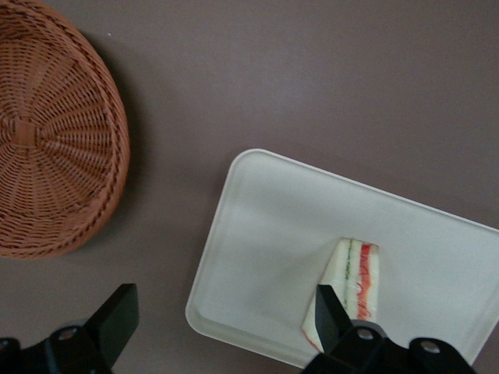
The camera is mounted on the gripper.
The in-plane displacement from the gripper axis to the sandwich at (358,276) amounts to 13.4 cm right and 7.4 cm down.
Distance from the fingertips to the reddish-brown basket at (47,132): 33.6 cm.
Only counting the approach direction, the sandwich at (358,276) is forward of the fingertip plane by 16.9 cm.
